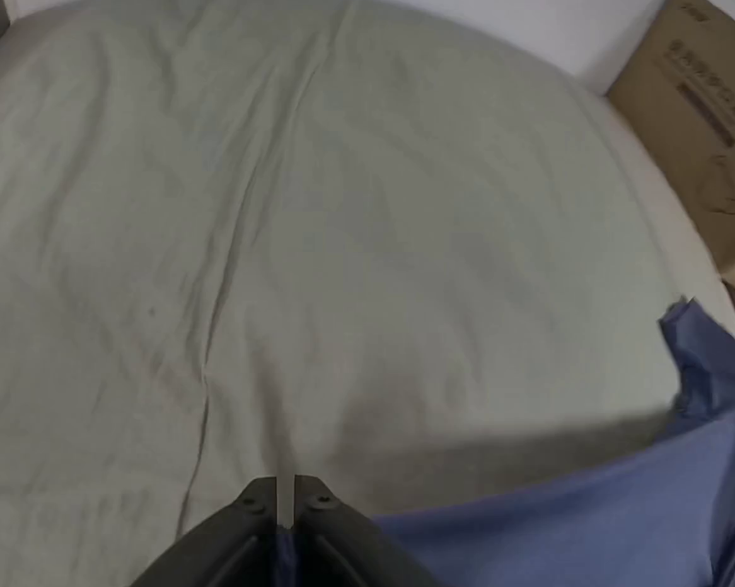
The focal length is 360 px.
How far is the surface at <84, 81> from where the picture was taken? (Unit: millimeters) 248
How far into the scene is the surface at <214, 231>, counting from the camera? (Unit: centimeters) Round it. 20
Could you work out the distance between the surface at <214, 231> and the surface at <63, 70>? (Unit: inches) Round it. 13
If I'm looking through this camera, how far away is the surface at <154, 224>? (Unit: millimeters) 189
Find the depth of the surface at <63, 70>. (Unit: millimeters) 255
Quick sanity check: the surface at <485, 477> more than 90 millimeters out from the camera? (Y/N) Y
